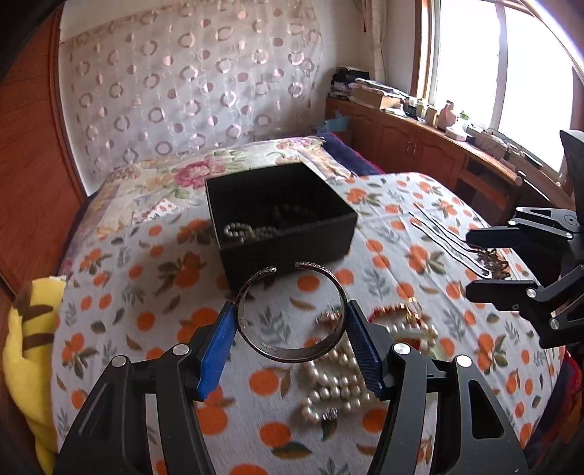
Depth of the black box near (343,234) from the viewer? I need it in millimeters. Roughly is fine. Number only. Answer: 206
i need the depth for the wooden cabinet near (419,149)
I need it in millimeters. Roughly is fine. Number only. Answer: 1202
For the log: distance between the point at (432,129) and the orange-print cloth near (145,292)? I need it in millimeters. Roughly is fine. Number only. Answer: 1629
